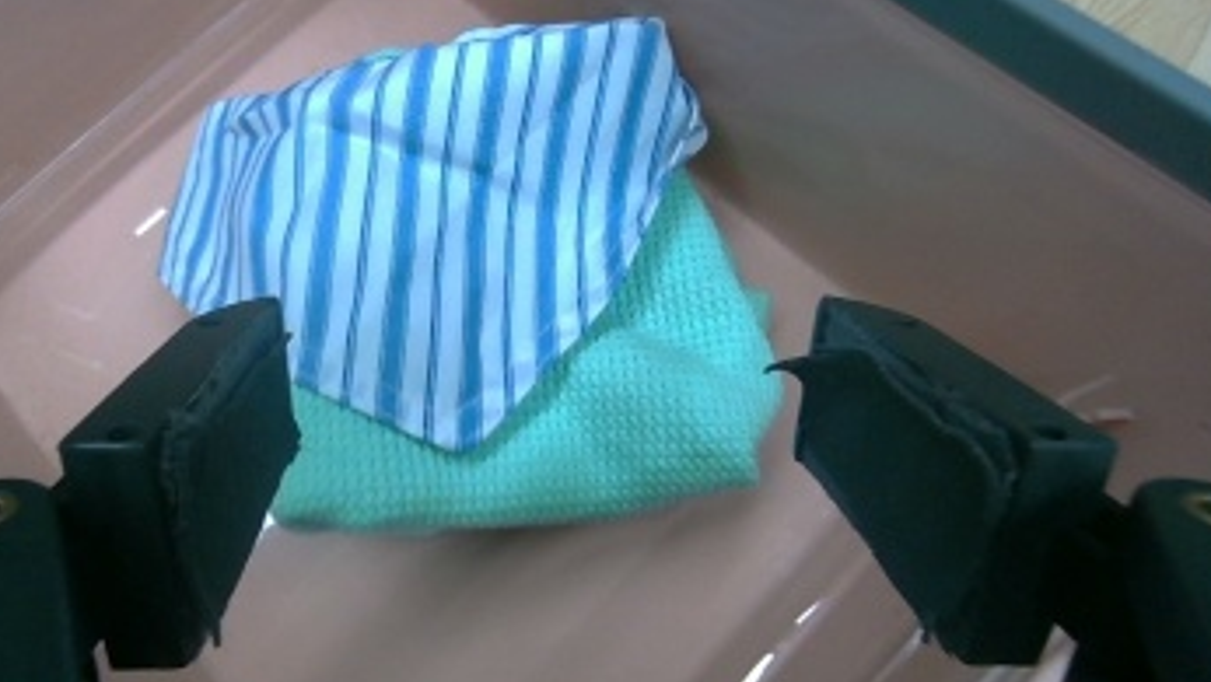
**Question:** The green waffle cloth near (631, 435) is how far from the camera, in inches? Digits only.
**Answer:** 5.9

**Question:** The blue-and-white striped cloth near (418, 194) is how far from the camera, in inches? Digits only.
**Answer:** 6.4

**Question:** Could you tell me whether the blue-and-white striped cloth near (418, 194) would fit into a gap 1.5 inches wide?
**Answer:** No

